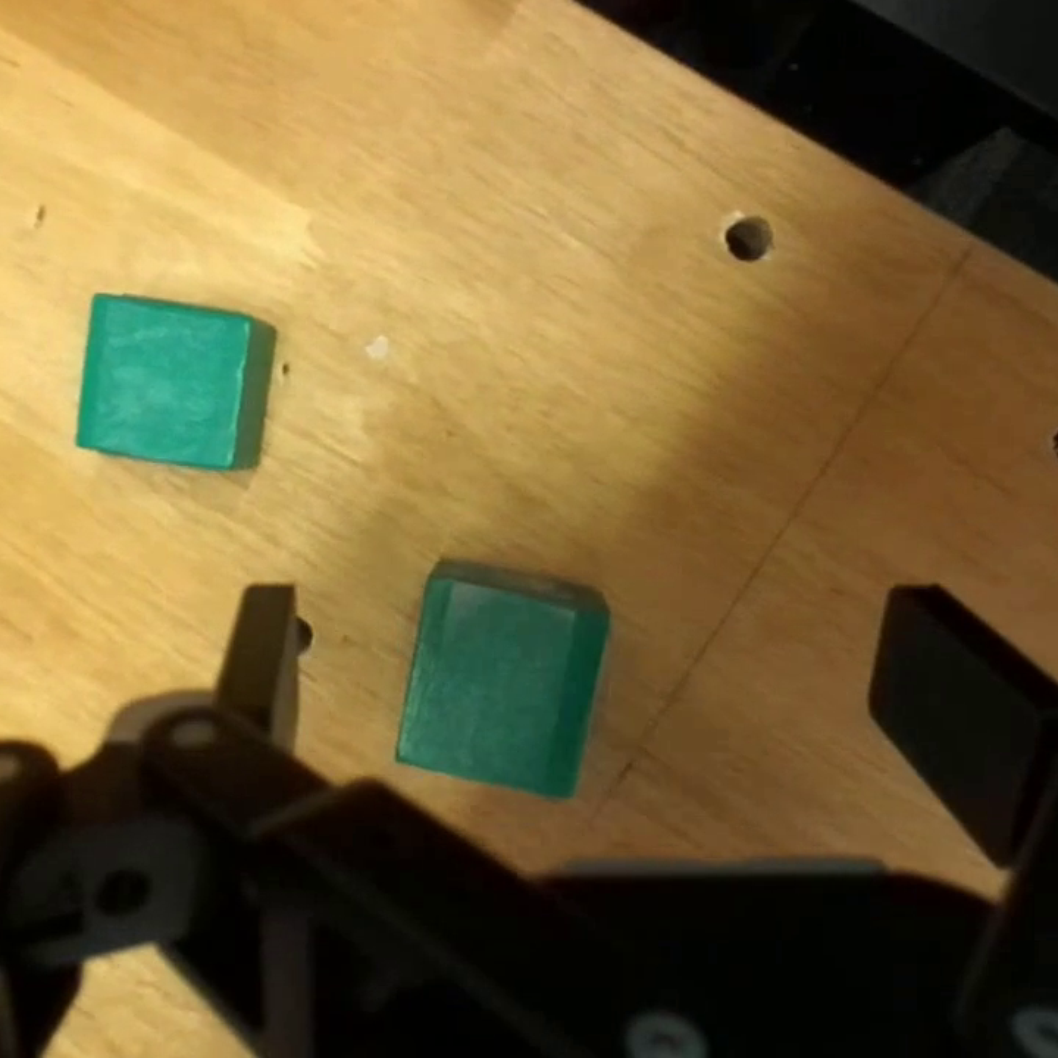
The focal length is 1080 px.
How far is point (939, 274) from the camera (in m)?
0.23
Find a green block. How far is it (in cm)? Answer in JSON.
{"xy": [501, 679], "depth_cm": 21.6}
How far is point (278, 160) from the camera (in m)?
0.24
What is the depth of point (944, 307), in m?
0.23
